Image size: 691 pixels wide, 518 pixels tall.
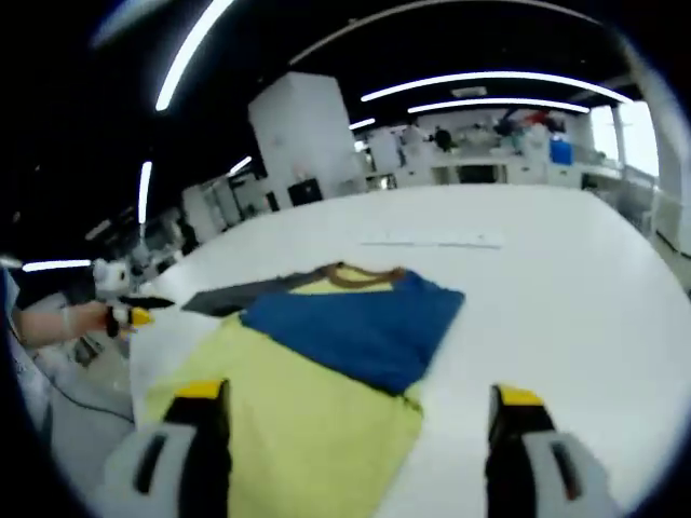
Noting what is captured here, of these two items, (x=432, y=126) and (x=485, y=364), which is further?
(x=432, y=126)

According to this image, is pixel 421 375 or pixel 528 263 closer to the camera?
pixel 421 375

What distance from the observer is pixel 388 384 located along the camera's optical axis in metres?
0.177

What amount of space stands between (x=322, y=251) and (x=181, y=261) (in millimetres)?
1333

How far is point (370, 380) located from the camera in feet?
0.616

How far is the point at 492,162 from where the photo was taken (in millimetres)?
1772

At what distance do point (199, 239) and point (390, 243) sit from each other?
596.4 centimetres

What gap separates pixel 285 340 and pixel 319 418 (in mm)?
123

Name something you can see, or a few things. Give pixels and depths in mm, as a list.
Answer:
- thin white sheet (432,239): 428 mm

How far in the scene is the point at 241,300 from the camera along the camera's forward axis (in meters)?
0.405

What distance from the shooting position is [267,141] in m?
2.628

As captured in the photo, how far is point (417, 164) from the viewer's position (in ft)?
6.855

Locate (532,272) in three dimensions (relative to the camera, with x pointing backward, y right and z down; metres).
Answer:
(-0.252, 0.253, -0.010)

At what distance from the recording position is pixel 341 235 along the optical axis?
599 millimetres

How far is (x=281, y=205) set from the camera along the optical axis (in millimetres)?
3123

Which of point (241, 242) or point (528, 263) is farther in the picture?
point (241, 242)

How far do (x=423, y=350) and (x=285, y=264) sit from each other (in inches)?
16.09

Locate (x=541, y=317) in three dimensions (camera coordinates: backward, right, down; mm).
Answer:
(-186, 204, 43)
